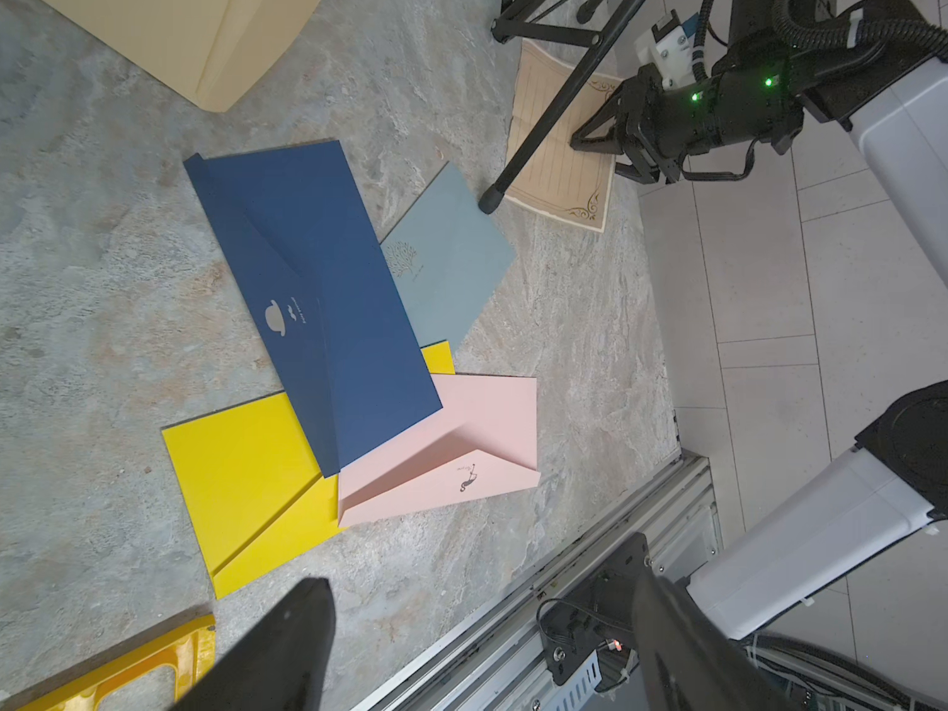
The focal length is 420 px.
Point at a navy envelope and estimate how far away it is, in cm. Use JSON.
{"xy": [283, 208], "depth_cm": 30.7}
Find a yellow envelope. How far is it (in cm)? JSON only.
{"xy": [258, 492], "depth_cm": 29.0}
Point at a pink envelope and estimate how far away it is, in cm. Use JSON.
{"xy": [463, 455], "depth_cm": 36.4}
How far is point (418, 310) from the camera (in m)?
0.373
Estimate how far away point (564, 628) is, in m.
0.452
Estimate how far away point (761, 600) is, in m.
0.374
